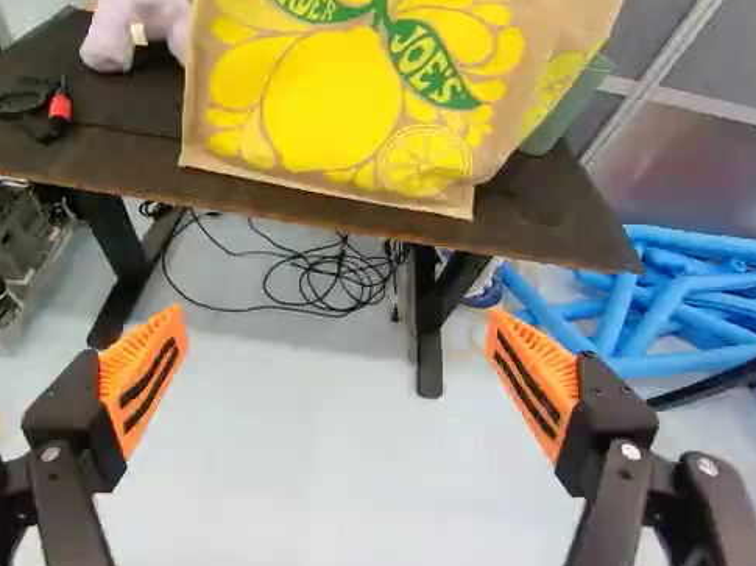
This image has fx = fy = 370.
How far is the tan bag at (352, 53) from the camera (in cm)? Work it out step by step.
Physical span ≈ 44.1 cm
Edges: (193, 0), (544, 117)
Span in the image = sqrt((544 - 193)^2 + (117 - 0)^2) = 370 px
Distance = focal length * physical span / span in the image = 370 * 44.1 / 370 = 44.1 cm
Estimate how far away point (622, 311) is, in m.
1.121
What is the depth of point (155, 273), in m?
1.144
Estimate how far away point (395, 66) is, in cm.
46.4
